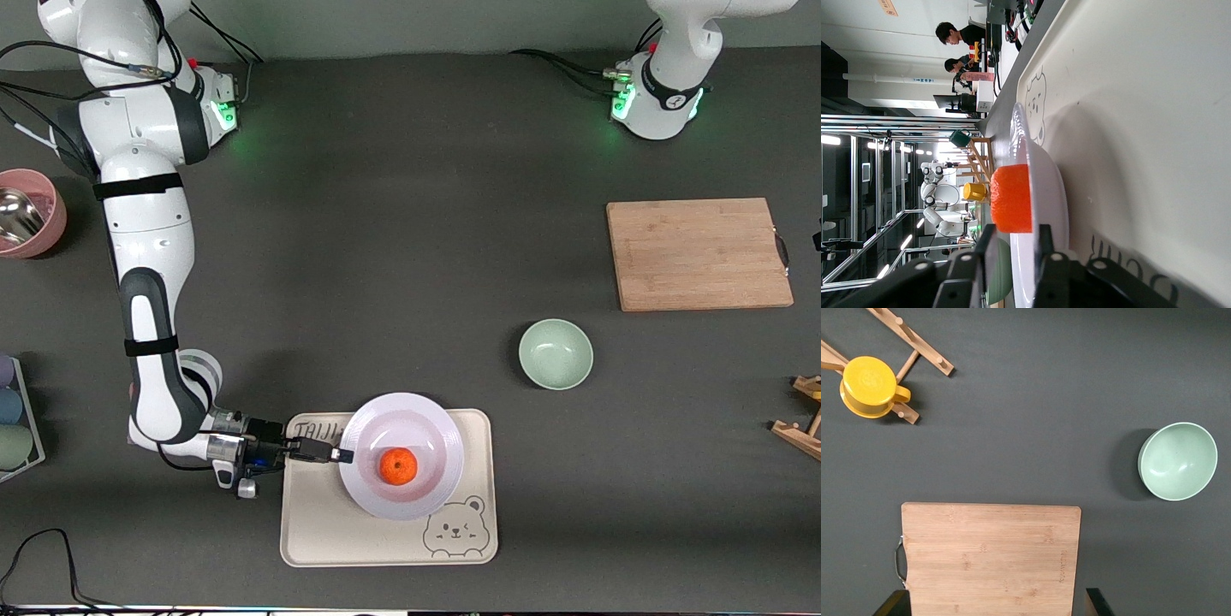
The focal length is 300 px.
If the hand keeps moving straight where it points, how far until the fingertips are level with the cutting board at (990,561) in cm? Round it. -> Estimated 40 cm.
